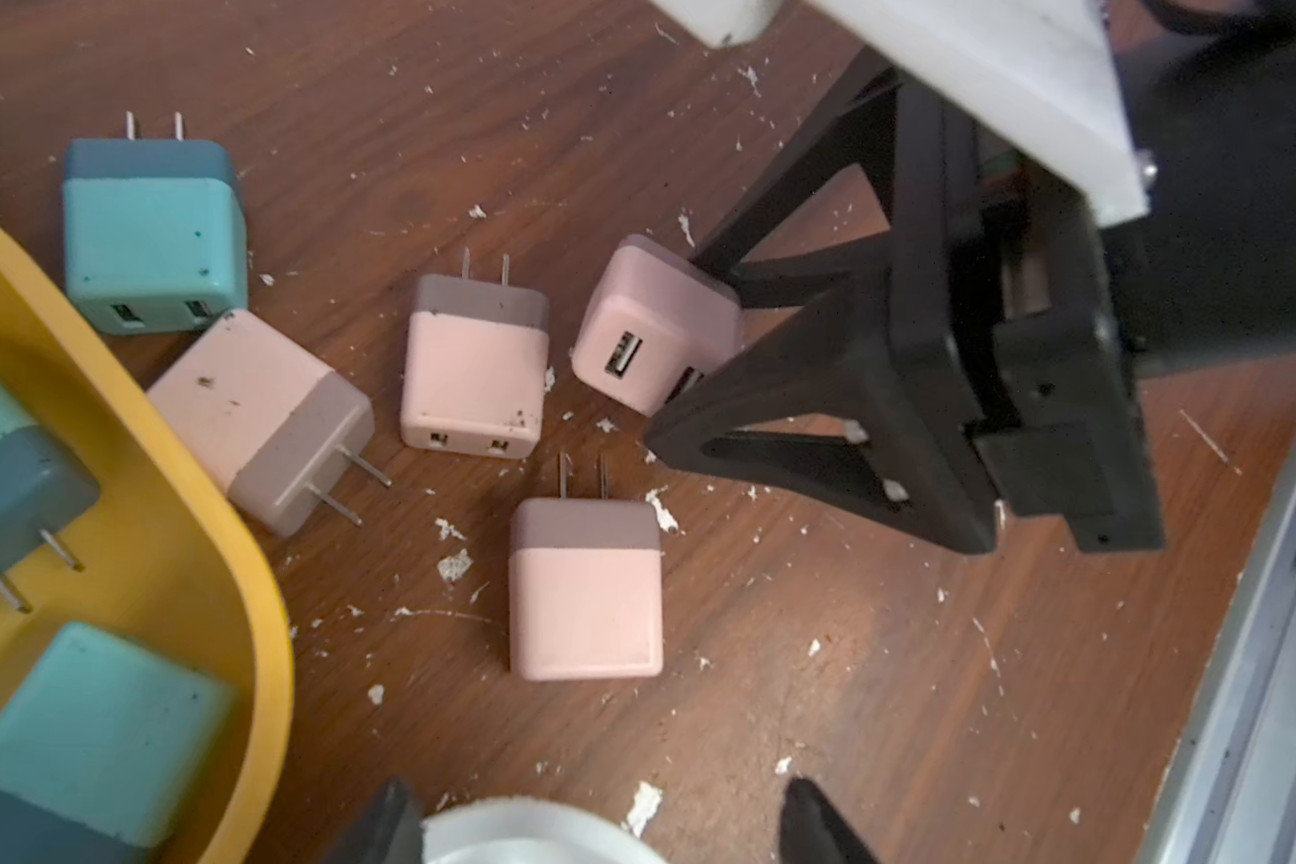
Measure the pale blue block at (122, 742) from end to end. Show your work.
Actual span ≈ 3.9 cm
Edges: (15, 693), (196, 776)
Span in the image = √((196 − 15)² + (776 − 693)²) = 199 px
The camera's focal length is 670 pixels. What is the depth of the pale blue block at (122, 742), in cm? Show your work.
Depth = focal length × actual span / span in the image = 670 × 3.9 / 199 = 13.1 cm
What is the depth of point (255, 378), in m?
0.173
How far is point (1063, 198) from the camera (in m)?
0.101
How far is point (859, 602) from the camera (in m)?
0.229
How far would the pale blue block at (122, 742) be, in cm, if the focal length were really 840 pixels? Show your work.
Depth = focal length × actual span / span in the image = 840 × 3.9 / 199 = 16.5 cm
